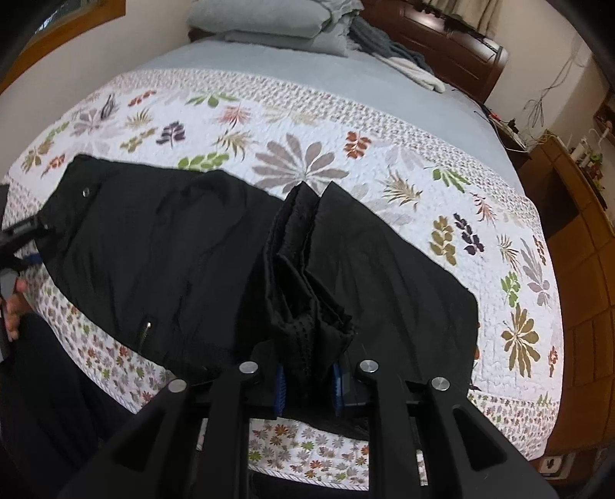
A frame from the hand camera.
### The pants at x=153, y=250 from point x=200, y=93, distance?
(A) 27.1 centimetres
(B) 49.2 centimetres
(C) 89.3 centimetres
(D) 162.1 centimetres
B

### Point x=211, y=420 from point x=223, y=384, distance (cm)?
1.7 centimetres

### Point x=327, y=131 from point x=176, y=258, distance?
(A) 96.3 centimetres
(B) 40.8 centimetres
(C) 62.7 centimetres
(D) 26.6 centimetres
B

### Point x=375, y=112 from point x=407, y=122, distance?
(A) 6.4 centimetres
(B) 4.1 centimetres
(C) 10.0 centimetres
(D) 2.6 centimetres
C

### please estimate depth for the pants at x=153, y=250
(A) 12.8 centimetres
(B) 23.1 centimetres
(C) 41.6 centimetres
B

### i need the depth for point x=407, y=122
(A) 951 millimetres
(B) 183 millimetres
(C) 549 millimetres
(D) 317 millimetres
C

